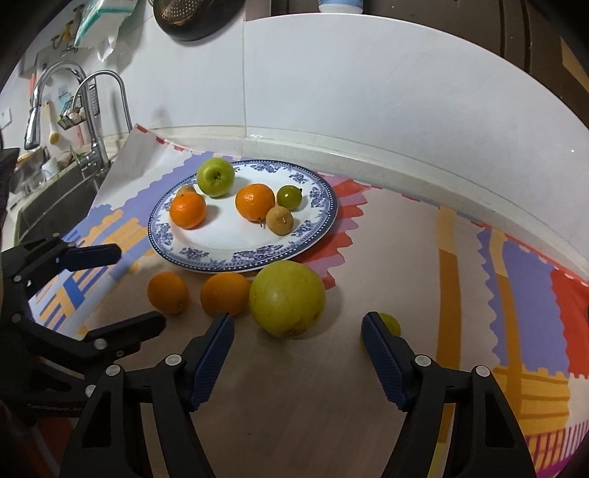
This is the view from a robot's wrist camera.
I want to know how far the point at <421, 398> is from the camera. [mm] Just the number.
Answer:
52
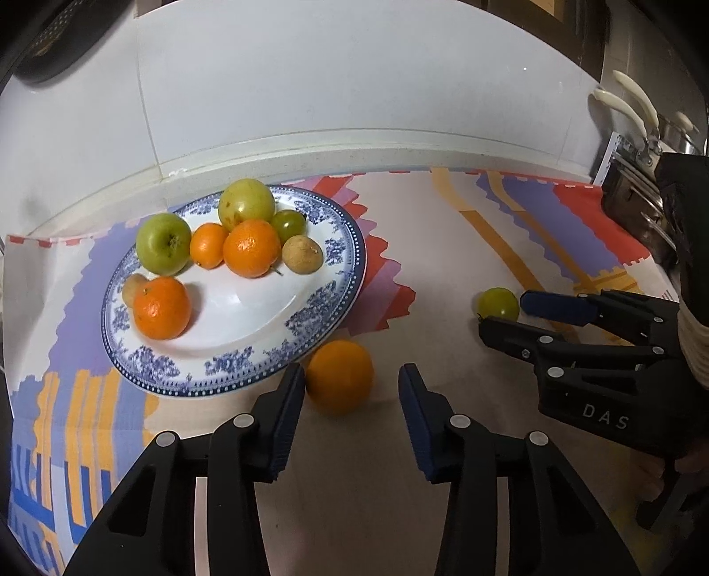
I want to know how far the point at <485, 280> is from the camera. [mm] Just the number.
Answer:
195
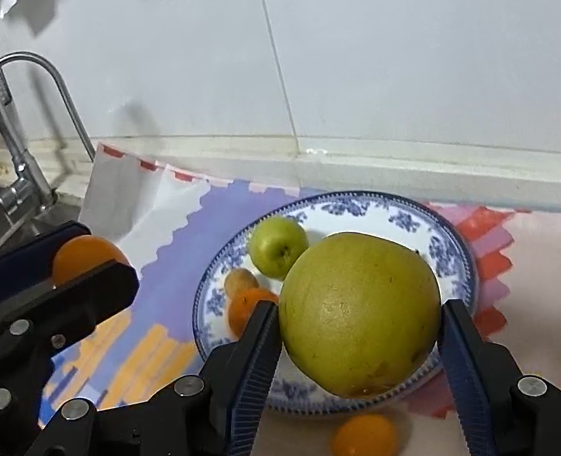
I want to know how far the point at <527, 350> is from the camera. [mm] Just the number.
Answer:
219
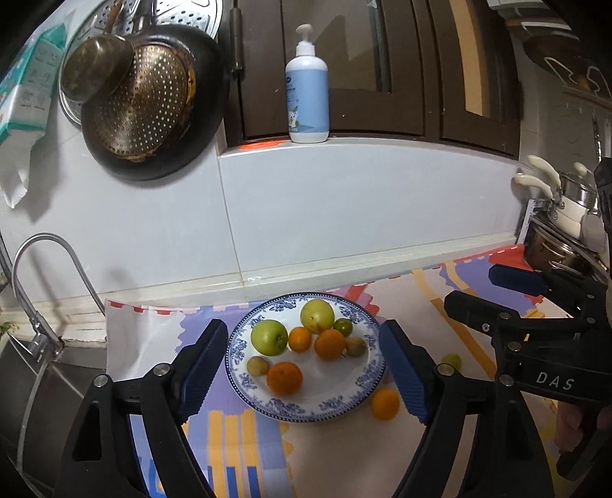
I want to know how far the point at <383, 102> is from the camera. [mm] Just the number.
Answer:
329
